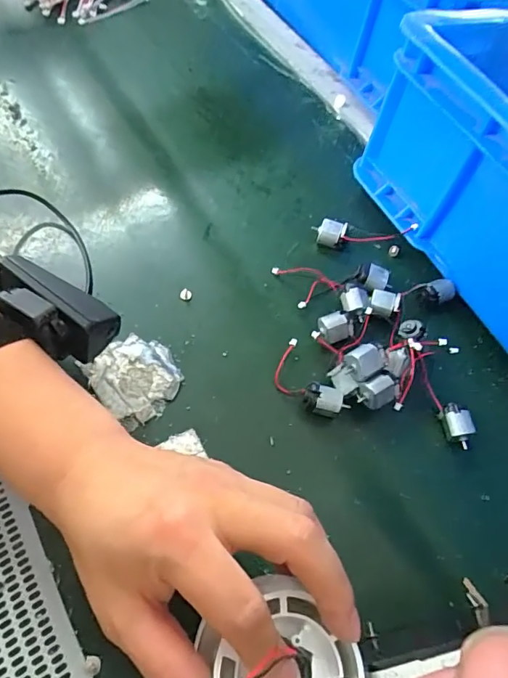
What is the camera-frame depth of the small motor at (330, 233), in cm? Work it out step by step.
Opposite edges: (316, 229), (345, 235)
Actual size across the line of sight ~ 2.3 cm
Size in the image = sqrt((345 - 316)**2 + (235 - 229)**2) = 30 px
Focal length ~ 480 px
Distance = focal length * actual size / size in the image = 480 * 2.3 / 30 = 36.8 cm
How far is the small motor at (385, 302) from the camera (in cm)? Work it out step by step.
Opposite edges: (370, 303), (400, 303)
Actual size across the line of sight ~ 2.2 cm
Size in the image = 400 - 370 = 30 px
Distance = focal length * actual size / size in the image = 480 * 2.2 / 30 = 35.2 cm
